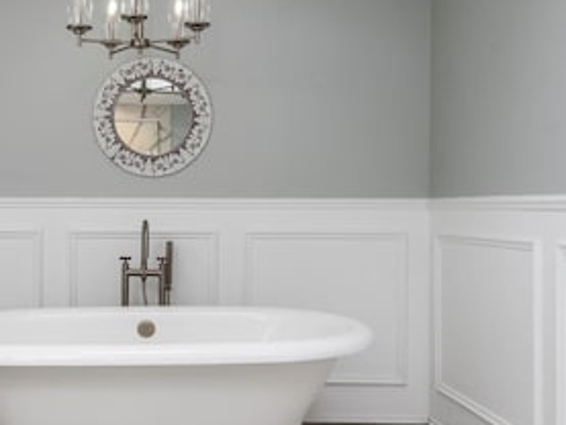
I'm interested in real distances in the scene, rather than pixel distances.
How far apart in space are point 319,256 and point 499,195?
0.96 m

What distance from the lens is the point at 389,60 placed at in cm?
381

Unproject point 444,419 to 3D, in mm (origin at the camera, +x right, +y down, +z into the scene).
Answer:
(725, 963, 3663)

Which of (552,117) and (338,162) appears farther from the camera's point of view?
(338,162)

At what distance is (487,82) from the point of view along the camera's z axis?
3.25m

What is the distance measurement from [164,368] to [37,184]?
1.48 metres

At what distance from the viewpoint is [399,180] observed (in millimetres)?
3841

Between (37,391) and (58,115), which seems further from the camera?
(58,115)

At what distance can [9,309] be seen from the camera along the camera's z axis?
11.3 ft

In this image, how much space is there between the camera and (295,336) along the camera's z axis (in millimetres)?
3288

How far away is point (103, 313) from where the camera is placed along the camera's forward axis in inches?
128

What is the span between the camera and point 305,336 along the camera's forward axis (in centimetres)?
326

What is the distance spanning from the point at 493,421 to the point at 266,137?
1601mm

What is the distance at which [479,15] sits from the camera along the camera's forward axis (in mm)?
3325

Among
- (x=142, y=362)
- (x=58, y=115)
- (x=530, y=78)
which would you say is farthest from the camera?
(x=58, y=115)

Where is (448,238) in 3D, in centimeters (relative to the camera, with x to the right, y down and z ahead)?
(74, 12, 363)

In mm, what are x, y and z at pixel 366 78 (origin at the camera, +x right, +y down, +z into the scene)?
(397, -664, 3792)

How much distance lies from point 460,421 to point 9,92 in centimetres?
260

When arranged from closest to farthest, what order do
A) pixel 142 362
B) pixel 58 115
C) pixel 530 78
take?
pixel 142 362 → pixel 530 78 → pixel 58 115

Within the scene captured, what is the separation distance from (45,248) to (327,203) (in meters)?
1.41

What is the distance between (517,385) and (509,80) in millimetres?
1159

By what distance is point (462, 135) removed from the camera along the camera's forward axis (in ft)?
11.4

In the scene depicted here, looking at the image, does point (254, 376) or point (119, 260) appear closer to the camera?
point (254, 376)
